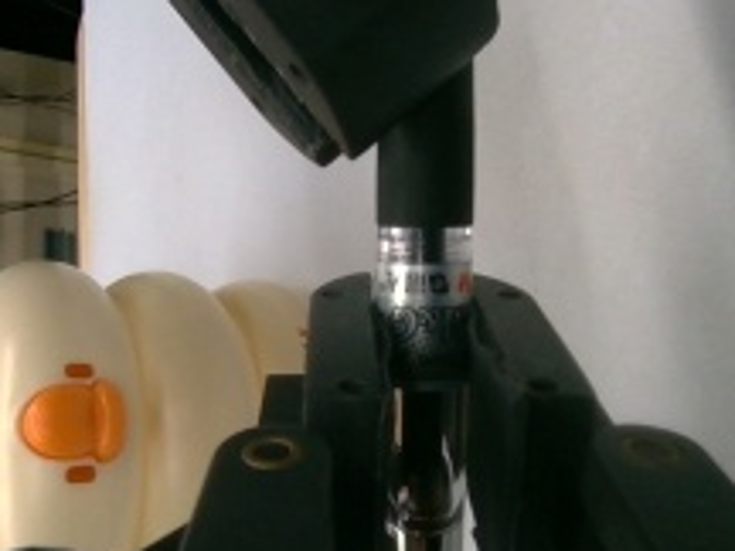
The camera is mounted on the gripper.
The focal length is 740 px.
A straight line from point (376, 454) to the pen at (427, 195) would be 1.1 inches long.
When the pen at (427, 195) and point (93, 219) are compared by distance to the camera, the closer is the pen at (427, 195).
From the lens, point (522, 392) is about 3.0 inches away.
The distance from the camera to point (376, 454) is 3.0 inches.
